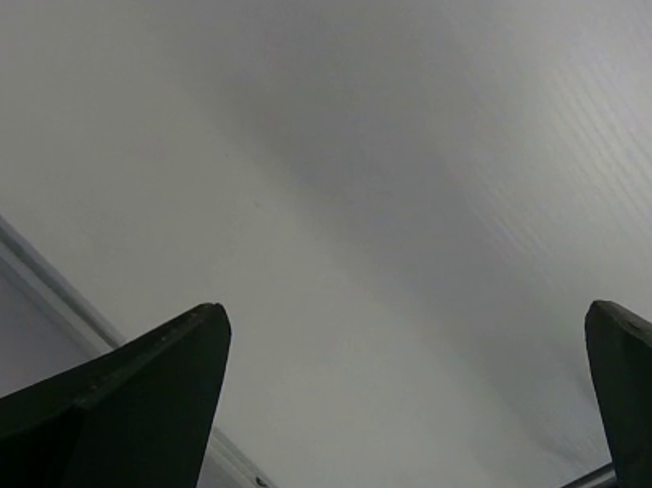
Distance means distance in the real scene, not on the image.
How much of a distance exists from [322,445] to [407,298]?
0.126 meters

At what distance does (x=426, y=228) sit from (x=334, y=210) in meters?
0.052

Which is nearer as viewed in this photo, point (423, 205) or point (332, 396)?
point (423, 205)

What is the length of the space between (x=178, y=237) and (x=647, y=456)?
0.312 m

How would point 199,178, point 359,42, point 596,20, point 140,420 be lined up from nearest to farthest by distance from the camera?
point 140,420, point 596,20, point 359,42, point 199,178

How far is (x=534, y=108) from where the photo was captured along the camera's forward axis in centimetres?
30.1

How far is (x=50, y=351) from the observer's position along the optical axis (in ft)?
1.463

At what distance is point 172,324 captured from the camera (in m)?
0.132

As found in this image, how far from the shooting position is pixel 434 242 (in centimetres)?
34.2

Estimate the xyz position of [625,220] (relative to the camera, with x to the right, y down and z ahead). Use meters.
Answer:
(0.157, -0.013, 0.311)

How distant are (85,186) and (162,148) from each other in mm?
56

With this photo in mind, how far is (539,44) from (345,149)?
11.1 cm

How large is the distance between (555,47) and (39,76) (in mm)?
274

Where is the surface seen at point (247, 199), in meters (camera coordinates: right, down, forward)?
(-0.043, -0.025, 0.358)

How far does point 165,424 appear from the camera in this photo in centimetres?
11.8

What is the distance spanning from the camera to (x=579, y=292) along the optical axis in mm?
333

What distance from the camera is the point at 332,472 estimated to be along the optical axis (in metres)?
0.424

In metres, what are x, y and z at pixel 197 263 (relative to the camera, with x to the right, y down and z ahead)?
(-0.075, 0.011, 0.383)

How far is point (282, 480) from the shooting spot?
437mm

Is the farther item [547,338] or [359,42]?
[547,338]

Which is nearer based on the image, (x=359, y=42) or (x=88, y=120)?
(x=359, y=42)

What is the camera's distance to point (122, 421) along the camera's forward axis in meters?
0.102

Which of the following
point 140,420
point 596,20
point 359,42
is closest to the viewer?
point 140,420
